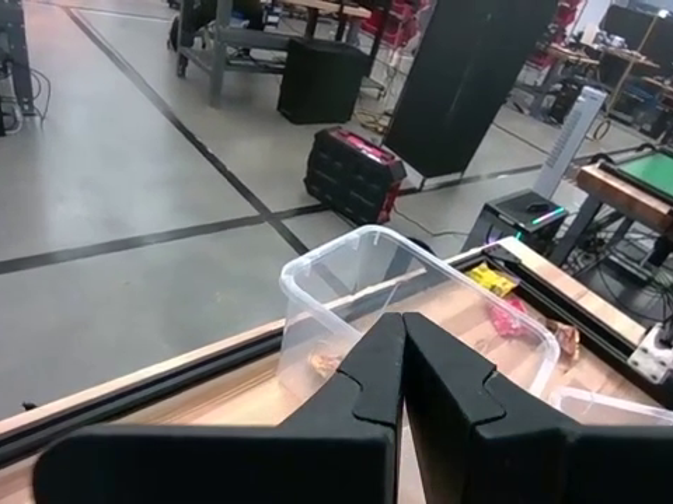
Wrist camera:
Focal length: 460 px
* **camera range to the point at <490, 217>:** 2034 mm
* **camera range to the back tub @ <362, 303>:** 587 mm
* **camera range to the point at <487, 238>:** 2067 mm
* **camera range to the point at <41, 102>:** 3021 mm
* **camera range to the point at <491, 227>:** 2038 mm
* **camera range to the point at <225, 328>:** 1789 mm
